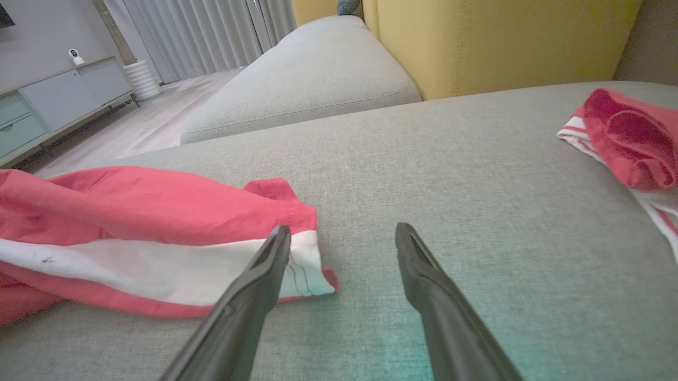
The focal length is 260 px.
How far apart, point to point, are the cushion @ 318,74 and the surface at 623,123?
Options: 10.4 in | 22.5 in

22.5 in

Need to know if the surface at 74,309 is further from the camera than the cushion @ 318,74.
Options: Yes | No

No

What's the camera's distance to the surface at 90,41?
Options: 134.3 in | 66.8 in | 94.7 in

94.7 in

